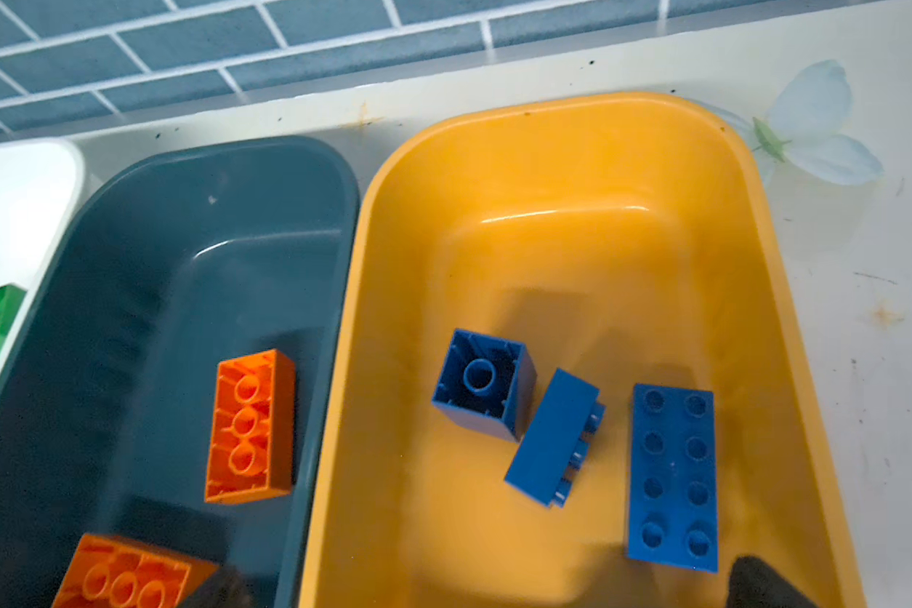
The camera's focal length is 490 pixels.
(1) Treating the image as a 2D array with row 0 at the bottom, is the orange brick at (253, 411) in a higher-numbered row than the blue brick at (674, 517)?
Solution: yes
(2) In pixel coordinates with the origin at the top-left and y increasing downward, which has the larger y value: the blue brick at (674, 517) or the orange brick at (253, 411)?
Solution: the blue brick
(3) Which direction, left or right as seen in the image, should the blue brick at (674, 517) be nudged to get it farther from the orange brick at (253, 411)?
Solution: right
